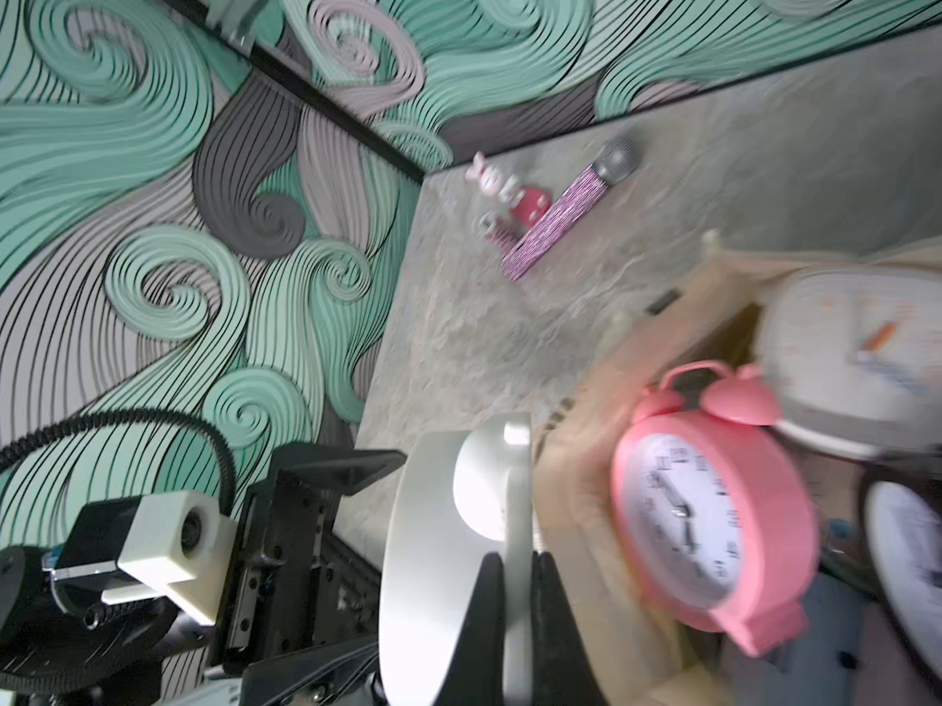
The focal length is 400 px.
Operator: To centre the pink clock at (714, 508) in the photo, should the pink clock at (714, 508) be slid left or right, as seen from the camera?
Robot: Left.
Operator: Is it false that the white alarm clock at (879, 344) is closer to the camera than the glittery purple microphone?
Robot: No.
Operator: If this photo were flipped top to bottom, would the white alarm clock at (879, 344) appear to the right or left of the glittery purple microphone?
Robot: Right.
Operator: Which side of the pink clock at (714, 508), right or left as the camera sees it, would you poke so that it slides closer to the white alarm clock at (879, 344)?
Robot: Left.
